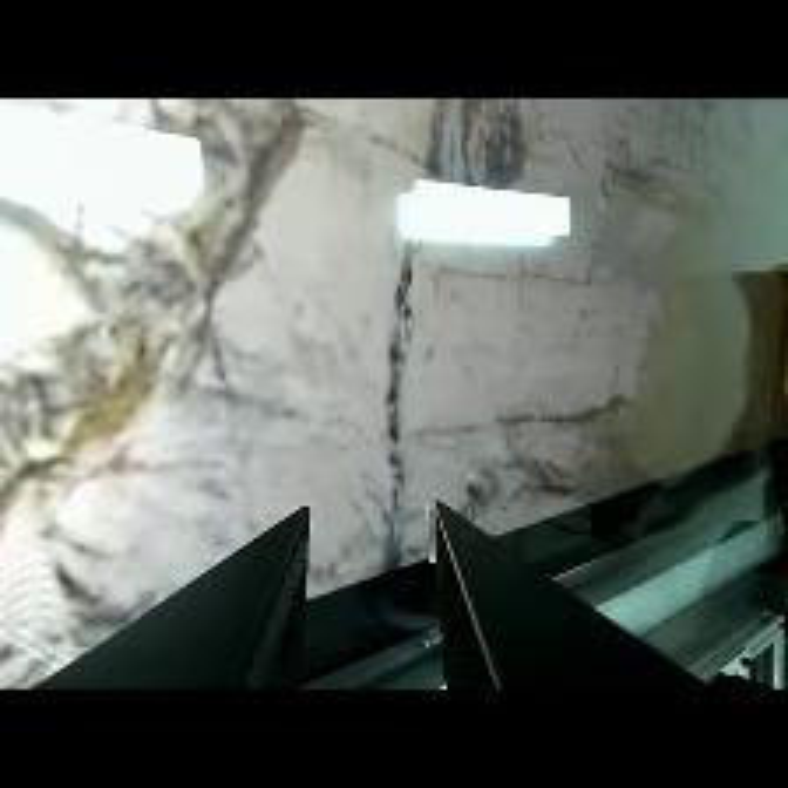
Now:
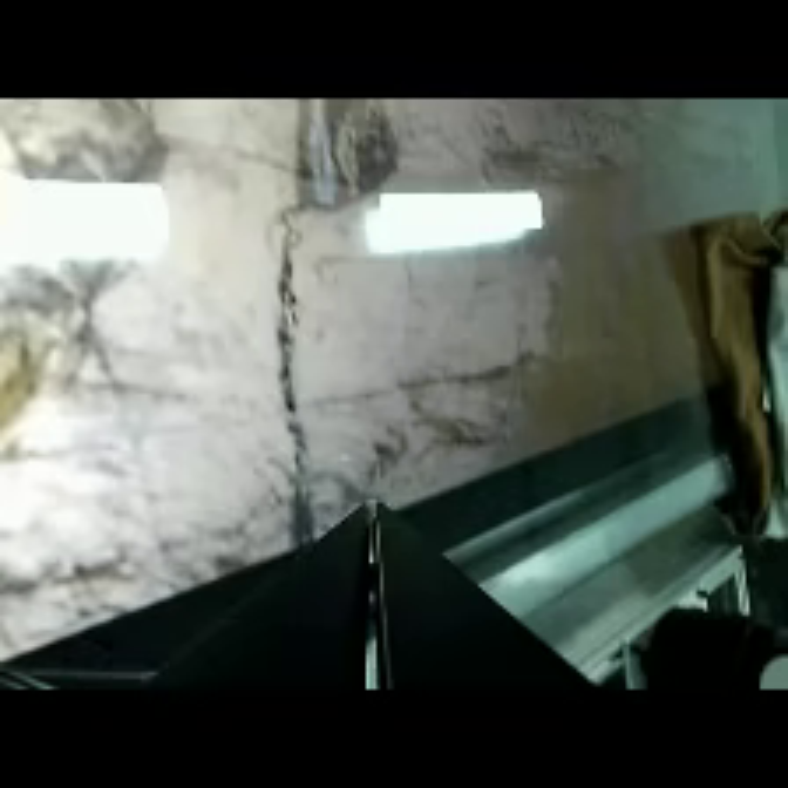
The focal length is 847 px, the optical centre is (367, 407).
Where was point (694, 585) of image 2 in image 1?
[740, 651]
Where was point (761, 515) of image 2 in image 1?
out of view
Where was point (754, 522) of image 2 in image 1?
out of view
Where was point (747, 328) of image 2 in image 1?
out of view
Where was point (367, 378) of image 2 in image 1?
[472, 410]
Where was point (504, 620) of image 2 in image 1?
on the gripper
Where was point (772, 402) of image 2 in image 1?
out of view
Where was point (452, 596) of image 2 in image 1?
on the gripper
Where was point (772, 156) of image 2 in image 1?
out of view
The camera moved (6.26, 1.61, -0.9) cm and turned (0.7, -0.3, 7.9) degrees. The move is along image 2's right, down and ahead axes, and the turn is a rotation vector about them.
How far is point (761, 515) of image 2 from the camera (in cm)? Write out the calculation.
In image 1: out of view, so can't triangulate
Estimated depth ≈ 86.9 cm
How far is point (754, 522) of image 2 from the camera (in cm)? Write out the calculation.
In image 1: out of view, so can't triangulate
Estimated depth ≈ 86.6 cm
